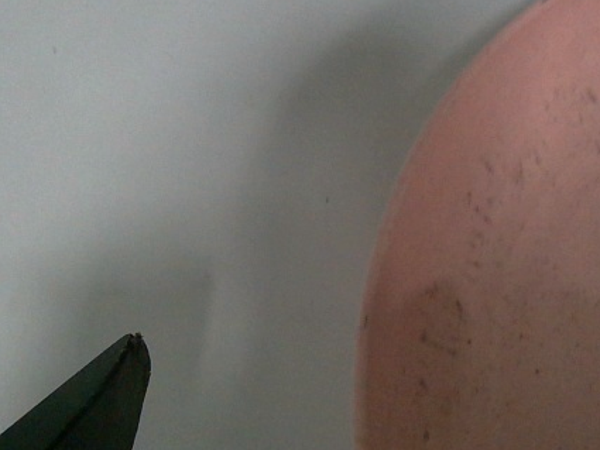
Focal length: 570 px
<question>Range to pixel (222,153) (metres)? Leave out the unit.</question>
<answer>0.155</answer>
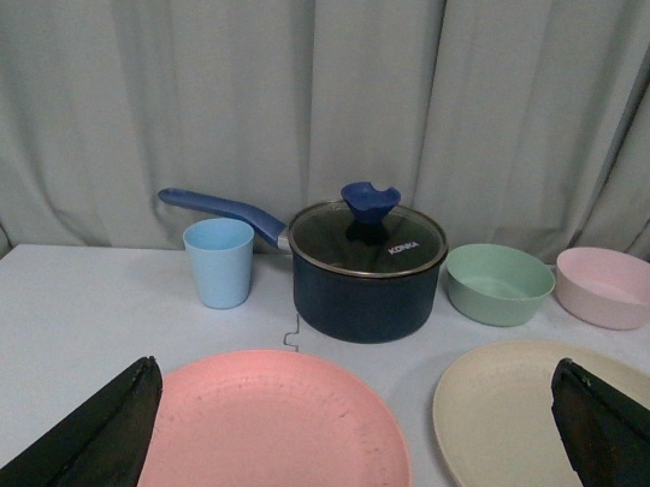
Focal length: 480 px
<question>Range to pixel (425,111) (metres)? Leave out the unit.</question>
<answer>0.535</answer>
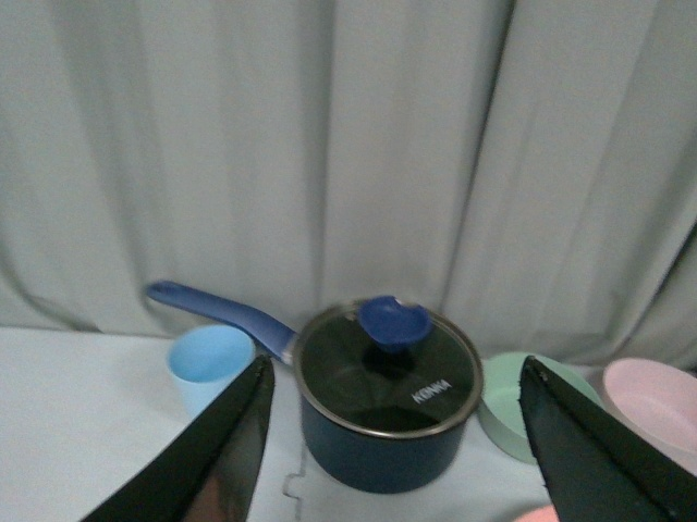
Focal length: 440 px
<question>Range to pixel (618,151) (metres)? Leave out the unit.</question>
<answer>0.367</answer>
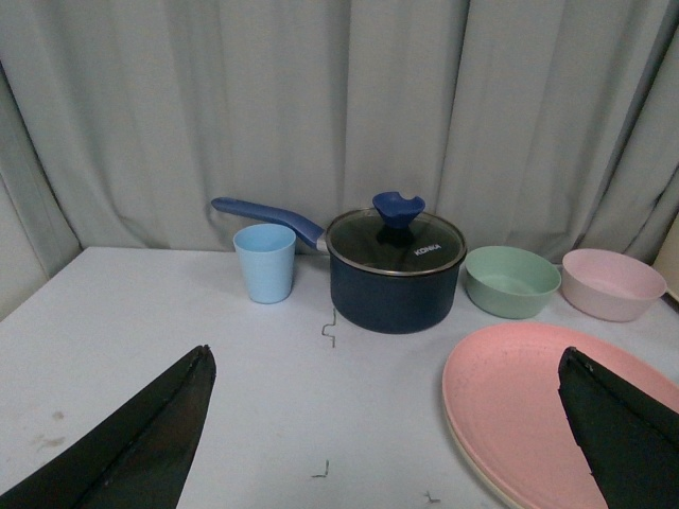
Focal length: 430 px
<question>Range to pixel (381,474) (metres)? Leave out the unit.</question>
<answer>0.347</answer>
